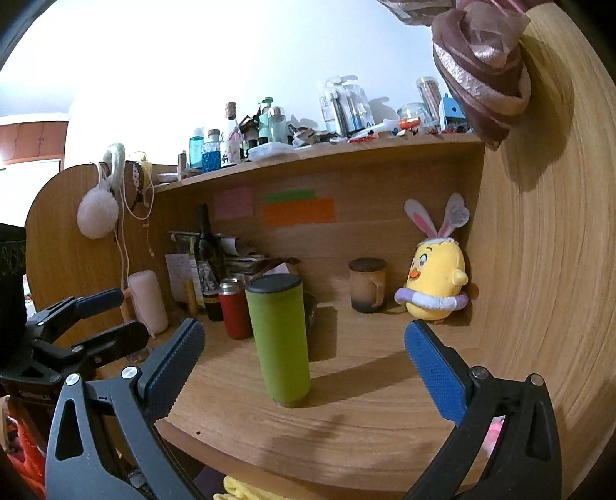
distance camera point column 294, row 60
approximately 54.4 centimetres
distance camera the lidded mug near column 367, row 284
approximately 52.0 centimetres
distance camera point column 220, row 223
approximately 73.4 centimetres
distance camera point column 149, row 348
approximately 42.9 centimetres
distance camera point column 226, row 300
approximately 46.0 centimetres
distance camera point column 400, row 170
approximately 52.2 centimetres
